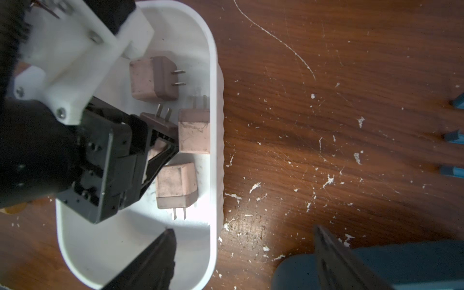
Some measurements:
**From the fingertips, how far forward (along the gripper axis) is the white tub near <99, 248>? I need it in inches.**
Approximately 2.0 inches.

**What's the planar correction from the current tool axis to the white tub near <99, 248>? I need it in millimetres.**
It's 159 millimetres left and 89 millimetres down in the gripper's frame.

